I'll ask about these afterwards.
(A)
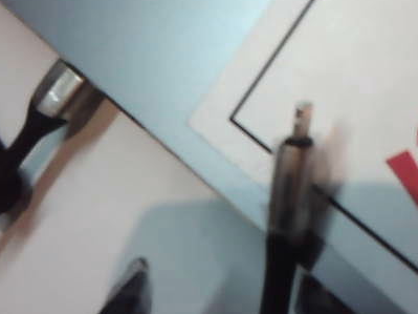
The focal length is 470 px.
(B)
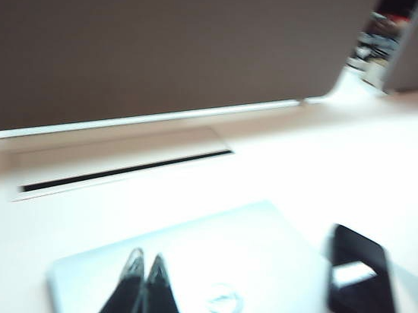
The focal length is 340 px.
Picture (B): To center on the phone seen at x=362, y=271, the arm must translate right.
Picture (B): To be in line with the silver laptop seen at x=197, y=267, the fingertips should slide 26 millimetres right.
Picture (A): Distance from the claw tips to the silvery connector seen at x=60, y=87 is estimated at 75 millimetres.
